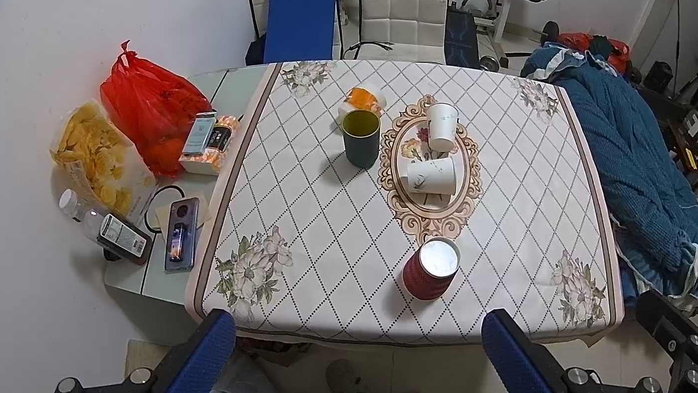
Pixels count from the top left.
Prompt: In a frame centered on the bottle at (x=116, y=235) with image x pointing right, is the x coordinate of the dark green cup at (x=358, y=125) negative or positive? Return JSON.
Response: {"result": "positive"}

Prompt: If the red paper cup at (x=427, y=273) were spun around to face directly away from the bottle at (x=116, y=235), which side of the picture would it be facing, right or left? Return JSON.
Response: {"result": "right"}

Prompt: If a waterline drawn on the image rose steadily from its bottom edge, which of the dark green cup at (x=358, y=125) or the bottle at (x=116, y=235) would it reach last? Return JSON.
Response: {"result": "the dark green cup"}

